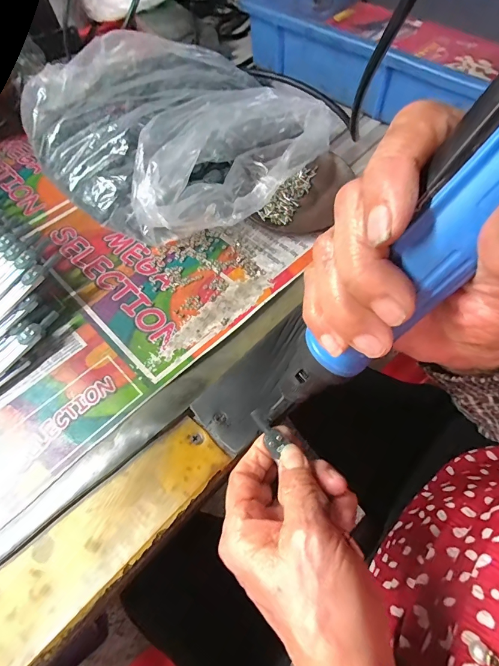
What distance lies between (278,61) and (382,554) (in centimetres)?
57.0

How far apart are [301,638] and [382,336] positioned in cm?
13.7

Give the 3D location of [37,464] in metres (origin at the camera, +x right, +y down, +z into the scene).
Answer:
(-0.142, 0.088, 0.245)

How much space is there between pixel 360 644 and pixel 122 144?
0.401 m

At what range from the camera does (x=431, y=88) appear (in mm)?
365

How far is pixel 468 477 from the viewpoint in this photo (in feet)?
1.060

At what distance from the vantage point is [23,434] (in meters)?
0.256

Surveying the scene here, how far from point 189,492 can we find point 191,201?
0.228m

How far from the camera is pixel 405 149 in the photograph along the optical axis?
0.109 m

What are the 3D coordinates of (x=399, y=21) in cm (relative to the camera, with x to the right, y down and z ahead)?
(7.7, -15.9, 18.6)

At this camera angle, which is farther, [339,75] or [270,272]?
[339,75]

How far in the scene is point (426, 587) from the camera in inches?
10.09

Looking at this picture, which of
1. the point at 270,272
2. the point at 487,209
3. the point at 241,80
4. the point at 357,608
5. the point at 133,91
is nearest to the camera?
the point at 487,209

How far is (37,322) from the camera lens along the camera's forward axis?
285 mm

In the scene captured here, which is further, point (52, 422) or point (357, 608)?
point (52, 422)

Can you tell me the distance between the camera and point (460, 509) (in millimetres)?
285

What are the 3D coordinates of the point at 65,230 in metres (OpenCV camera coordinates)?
(-0.180, -0.101, 0.357)

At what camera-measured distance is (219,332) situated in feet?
0.956

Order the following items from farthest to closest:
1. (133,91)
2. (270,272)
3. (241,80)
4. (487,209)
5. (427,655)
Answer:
(241,80), (133,91), (270,272), (427,655), (487,209)

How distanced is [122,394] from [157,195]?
0.164 meters

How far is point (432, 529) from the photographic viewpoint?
28.5cm

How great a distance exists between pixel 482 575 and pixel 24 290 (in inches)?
14.37

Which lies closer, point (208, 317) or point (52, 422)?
point (52, 422)
